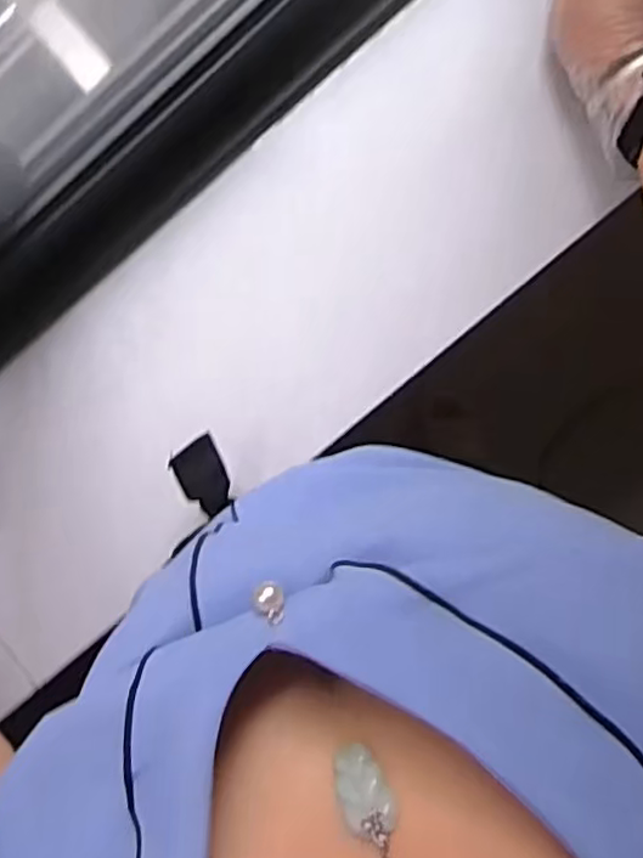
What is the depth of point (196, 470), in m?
0.474
